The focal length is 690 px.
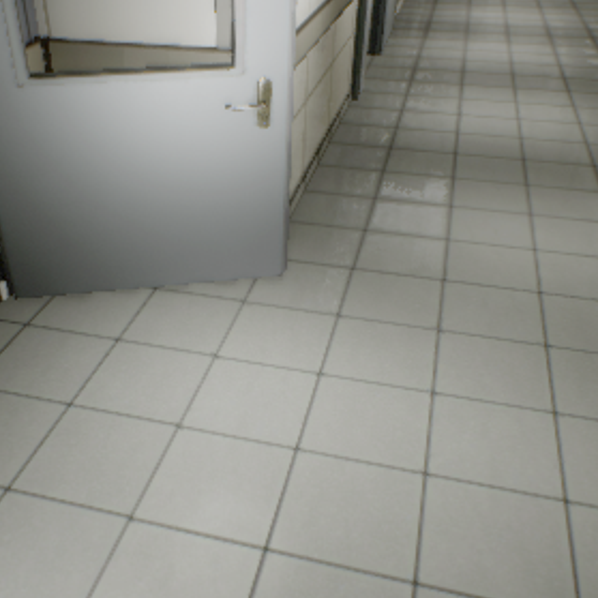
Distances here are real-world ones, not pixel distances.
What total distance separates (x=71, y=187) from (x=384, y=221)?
2.04 meters

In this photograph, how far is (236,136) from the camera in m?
3.33

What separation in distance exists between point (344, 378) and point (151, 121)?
1.48 m

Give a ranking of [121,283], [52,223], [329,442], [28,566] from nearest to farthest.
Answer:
[28,566] < [329,442] < [52,223] < [121,283]

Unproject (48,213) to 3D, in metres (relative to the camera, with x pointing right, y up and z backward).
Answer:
(-1.24, 0.41, -3.30)

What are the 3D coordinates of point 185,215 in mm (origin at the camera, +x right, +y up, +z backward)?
(-590, 417, -3479)

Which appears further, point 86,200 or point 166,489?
point 86,200

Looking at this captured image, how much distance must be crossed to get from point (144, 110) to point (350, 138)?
291 cm

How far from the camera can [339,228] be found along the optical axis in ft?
14.4

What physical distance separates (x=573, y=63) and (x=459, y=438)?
6.51 m

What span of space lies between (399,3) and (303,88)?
7028mm

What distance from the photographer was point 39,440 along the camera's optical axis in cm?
267

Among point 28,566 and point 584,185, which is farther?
point 584,185

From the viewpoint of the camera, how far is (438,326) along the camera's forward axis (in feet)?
11.5

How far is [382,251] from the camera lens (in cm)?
415

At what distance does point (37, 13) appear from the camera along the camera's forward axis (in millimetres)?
3564

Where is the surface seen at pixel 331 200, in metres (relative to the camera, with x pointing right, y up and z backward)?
(0.20, 0.66, -4.75)

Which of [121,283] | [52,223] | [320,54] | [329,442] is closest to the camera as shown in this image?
[329,442]

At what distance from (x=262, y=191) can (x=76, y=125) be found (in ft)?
3.13

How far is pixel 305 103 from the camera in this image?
4543 mm

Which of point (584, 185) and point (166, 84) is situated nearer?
point (166, 84)

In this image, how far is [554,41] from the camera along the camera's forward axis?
8913 mm

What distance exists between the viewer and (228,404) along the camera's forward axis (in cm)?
292
